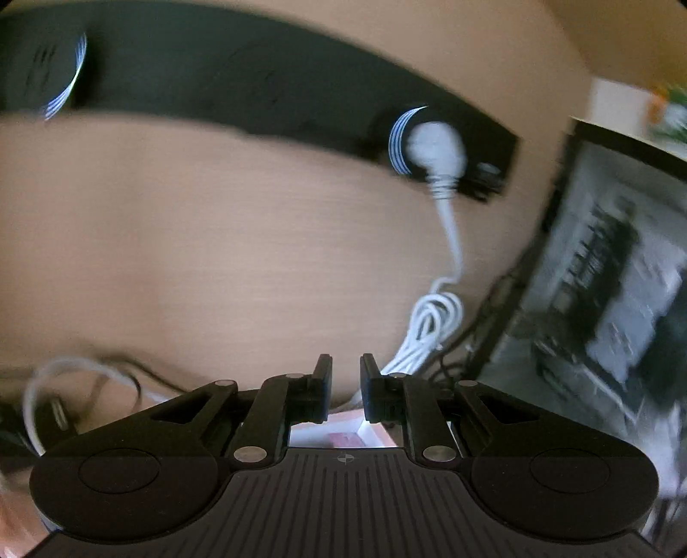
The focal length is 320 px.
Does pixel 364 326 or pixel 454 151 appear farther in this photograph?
pixel 364 326

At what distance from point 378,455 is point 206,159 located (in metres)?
0.21

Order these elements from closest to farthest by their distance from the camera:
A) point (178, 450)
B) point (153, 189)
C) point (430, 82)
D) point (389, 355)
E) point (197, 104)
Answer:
point (178, 450) → point (197, 104) → point (153, 189) → point (430, 82) → point (389, 355)

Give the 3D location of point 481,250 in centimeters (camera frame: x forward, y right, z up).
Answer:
(36.7, 16.8, 4.0)

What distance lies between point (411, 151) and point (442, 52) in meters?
0.11

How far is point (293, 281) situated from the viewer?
28.0 centimetres

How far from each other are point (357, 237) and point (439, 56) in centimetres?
18.5

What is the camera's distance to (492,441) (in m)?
0.06

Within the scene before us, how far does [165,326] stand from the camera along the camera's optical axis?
244 mm

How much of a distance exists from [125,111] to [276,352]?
252mm

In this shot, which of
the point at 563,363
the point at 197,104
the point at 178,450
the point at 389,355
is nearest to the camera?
the point at 178,450

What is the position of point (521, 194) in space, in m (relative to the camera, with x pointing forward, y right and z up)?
(0.349, 0.222, 0.111)

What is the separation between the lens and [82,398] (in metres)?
0.23

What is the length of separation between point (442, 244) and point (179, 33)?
31.1cm

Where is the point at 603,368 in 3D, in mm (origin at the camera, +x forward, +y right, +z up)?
(214, 235, -78)

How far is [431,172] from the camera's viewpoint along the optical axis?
21.0 centimetres

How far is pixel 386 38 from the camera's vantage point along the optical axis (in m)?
0.20

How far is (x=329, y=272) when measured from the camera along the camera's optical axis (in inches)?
11.44

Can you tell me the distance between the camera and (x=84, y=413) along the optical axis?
232 millimetres

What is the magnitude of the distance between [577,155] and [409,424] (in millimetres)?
294

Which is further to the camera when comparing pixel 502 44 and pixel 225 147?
pixel 502 44

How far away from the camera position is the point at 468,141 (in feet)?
0.86

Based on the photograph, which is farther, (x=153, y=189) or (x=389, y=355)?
(x=389, y=355)
